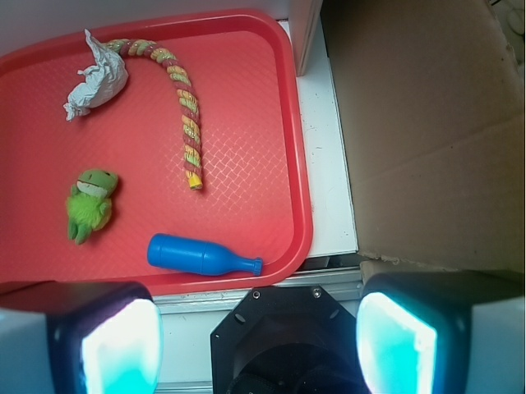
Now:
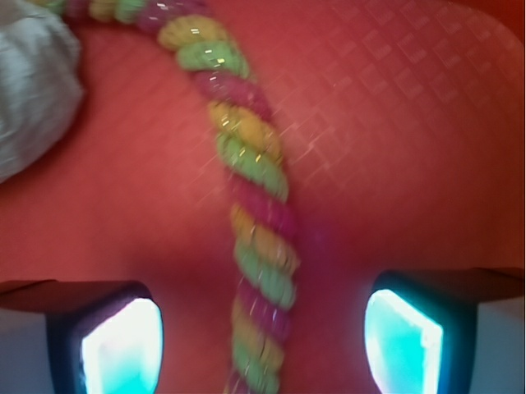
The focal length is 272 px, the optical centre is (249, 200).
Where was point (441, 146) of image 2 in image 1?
[233, 69]
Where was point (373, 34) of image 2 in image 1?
[209, 46]
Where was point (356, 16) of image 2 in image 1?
[203, 42]
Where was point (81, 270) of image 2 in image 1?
[131, 129]
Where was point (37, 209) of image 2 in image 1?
[113, 113]
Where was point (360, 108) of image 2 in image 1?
[208, 64]
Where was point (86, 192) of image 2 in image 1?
[131, 104]
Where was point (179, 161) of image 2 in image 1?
[160, 88]
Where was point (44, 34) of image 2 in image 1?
[118, 57]
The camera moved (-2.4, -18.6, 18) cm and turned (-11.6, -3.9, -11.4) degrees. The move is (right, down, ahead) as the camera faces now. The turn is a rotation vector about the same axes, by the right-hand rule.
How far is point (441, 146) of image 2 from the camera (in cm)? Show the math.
Match in image 1: (233, 69)
Lens distortion: too large to triangulate
Estimated depth ≈ 8.3 cm
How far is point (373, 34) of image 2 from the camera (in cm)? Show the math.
Match in image 1: (209, 46)
Lens distortion: too large to triangulate
Estimated depth ≈ 8.2 cm
